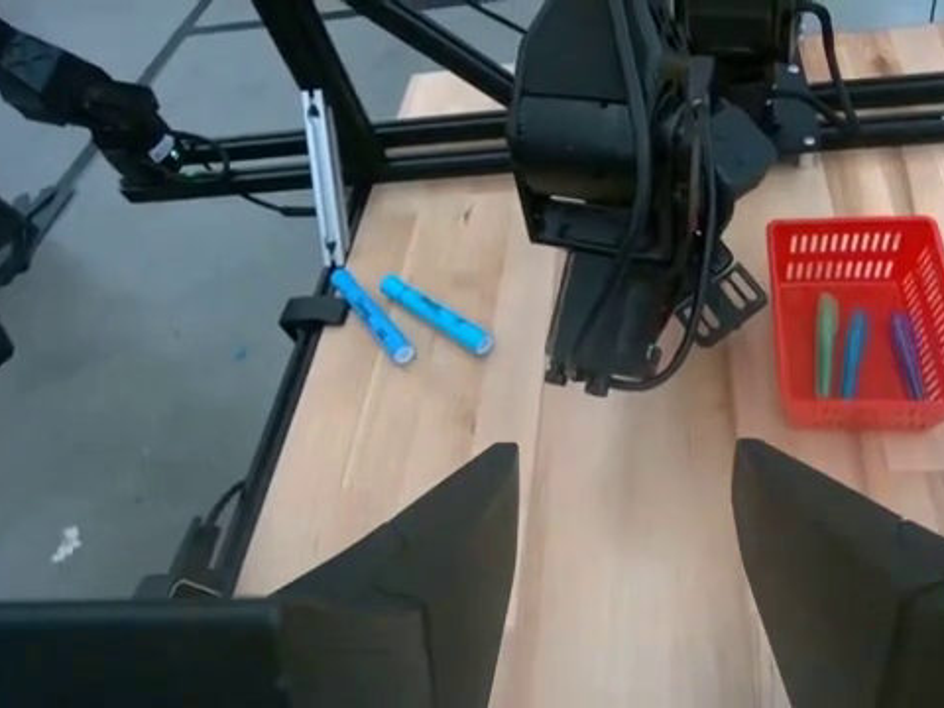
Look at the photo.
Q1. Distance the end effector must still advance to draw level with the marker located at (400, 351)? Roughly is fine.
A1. about 378mm

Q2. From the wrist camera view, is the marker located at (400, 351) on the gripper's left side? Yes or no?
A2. yes

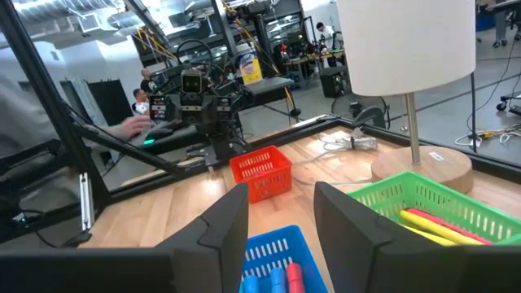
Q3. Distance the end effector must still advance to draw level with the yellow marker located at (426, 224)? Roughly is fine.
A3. about 161mm

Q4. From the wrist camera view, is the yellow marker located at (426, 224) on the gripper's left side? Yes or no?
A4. no

